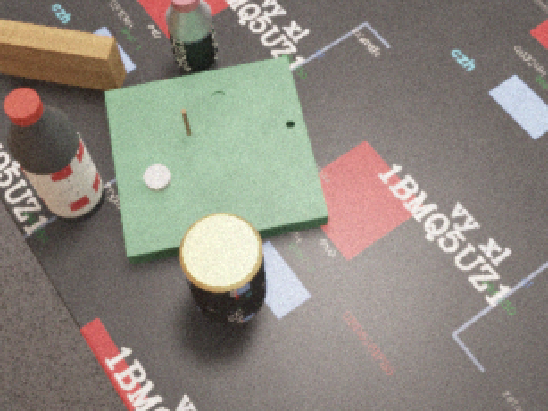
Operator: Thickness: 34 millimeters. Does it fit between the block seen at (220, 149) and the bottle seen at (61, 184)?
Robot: nope
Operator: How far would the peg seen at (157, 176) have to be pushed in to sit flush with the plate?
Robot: 10 millimeters
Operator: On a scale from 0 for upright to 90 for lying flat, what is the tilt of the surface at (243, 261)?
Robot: 89 degrees
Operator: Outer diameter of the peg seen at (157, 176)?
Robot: 27 millimeters
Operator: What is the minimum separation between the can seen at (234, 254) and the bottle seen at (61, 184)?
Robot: 128 millimeters
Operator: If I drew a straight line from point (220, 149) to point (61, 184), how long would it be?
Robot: 173 millimeters
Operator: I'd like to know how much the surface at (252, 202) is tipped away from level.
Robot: 0 degrees
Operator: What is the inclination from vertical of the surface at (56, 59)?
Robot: 1 degree
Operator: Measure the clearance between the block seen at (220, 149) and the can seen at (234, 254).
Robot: 10 millimeters
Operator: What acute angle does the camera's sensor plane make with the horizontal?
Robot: 24 degrees
